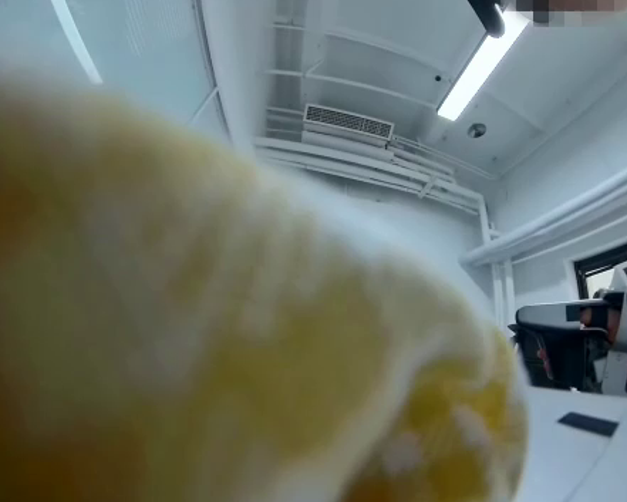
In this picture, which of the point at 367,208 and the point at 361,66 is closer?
the point at 361,66

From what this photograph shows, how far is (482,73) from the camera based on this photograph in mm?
1008

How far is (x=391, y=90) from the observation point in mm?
1956

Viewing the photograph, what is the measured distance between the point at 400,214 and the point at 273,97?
86.61 inches

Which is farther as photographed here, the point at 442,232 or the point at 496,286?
the point at 442,232

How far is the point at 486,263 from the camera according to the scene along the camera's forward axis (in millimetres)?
2406

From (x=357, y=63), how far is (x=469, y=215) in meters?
2.665

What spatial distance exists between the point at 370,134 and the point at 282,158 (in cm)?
101.2

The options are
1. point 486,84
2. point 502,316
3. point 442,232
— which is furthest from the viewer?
point 442,232

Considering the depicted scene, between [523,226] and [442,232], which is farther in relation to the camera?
[442,232]

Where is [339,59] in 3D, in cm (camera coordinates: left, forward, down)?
(-19.3, 180.0, -201.3)

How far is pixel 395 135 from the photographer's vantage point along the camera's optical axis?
7.345ft

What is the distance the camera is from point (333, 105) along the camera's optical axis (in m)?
2.330

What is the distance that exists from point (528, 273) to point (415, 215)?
5.294 feet

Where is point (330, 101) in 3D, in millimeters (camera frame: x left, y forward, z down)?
(-154, 2279, -1797)

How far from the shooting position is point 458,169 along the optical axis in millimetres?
2403

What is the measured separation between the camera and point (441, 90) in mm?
1743

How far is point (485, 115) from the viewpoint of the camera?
1754 millimetres

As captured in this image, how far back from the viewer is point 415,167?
2232mm

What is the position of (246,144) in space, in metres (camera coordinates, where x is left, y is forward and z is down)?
(0.690, 2.027, -1.062)

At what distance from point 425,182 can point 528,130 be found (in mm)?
1517

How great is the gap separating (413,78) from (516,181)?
5.851 ft

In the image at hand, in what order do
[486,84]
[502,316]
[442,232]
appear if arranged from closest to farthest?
1. [486,84]
2. [502,316]
3. [442,232]
